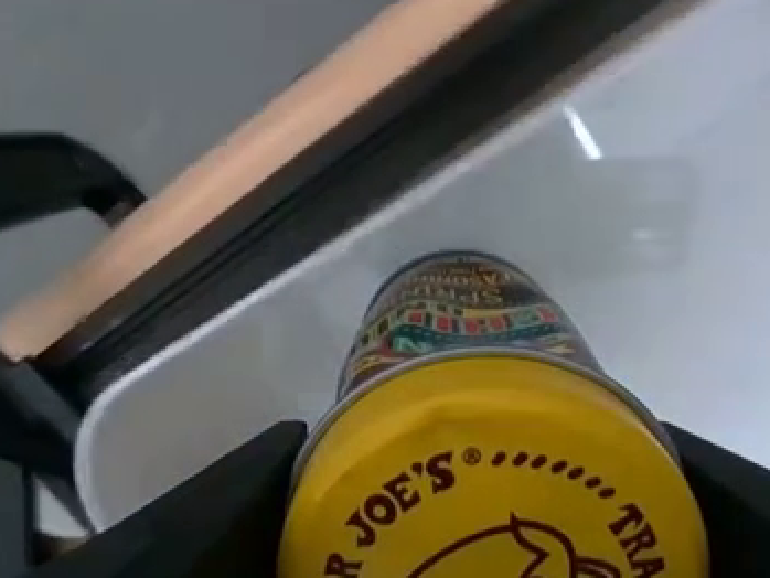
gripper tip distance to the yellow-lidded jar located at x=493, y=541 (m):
0.034
